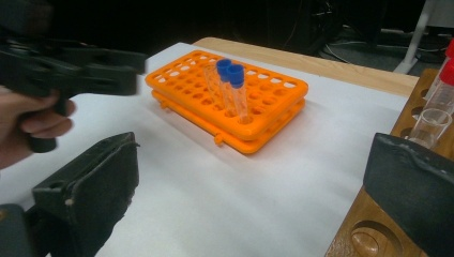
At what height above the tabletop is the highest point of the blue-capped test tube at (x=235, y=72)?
About 11.7 centimetres.
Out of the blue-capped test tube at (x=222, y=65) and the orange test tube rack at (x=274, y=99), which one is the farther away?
The orange test tube rack.
